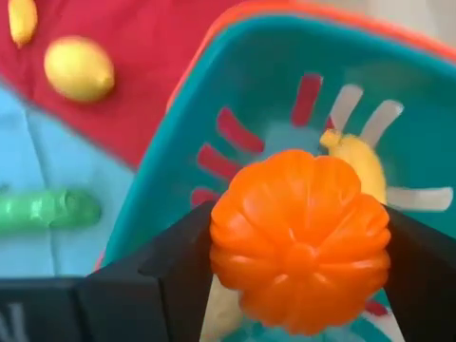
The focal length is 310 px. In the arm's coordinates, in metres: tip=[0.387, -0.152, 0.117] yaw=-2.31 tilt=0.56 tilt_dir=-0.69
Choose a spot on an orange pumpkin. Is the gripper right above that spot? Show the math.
Orange pumpkin: pixel (298, 241)
Spot straight below the gripper: (289, 223)
Offset right in the image ≈ 0.001 m
Offset up in the image ≈ -0.006 m
Image right, in the arm's axes = (cos(yaw), sin(yaw)) = (cos(-2.31), sin(-2.31)) = (-0.674, -0.739)
Image up, in the arm's axes = (-sin(yaw), cos(yaw)) = (0.739, -0.674)
Move = offset right × image right + offset up × image up = 0.001 × (-0.674, -0.739) + (-0.006) × (0.739, -0.674) = (-0.005, 0.003) m
Goal = tip + move = (0.387, -0.152) + (-0.005, 0.003) = (0.382, -0.149) m
Length of the move = √((-0.005)² + 0.003²) = 0.006 m
Lined up (within 0.02 m)? 0.006 < 0.02, so yes
